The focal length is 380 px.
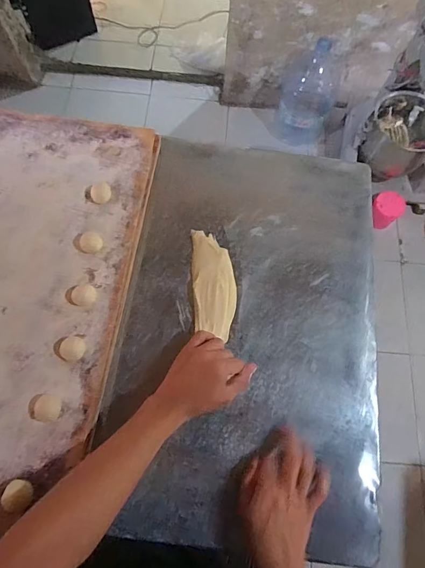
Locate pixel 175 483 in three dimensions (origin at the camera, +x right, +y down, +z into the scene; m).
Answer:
(-0.050, 0.267, 0.503)

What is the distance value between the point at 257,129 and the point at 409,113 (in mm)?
670

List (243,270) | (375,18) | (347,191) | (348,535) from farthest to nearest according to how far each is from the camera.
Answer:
(375,18) → (347,191) → (243,270) → (348,535)

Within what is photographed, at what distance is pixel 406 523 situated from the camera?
1.378m

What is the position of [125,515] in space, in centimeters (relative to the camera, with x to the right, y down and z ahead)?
(-11.1, 29.6, 48.0)

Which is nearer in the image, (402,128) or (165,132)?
(402,128)

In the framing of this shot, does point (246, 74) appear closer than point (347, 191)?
No

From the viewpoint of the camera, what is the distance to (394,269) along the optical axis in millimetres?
1655

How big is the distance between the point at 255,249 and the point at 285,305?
0.350 ft

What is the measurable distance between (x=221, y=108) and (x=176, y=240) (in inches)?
60.18

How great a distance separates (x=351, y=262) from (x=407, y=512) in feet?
4.153

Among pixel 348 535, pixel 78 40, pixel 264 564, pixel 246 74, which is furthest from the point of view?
pixel 78 40

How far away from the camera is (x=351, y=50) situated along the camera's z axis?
1.622 m

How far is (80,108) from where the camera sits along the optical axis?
1912 millimetres

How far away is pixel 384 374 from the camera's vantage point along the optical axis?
1549mm

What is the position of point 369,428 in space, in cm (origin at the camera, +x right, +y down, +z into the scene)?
(22.4, 20.5, 53.6)

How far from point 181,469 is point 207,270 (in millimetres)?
288

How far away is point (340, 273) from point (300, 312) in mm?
95

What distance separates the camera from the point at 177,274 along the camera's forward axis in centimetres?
61.3

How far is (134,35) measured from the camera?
2060mm

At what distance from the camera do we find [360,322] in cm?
58.6

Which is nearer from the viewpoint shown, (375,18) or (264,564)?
(264,564)

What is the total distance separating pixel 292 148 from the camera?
186.1cm
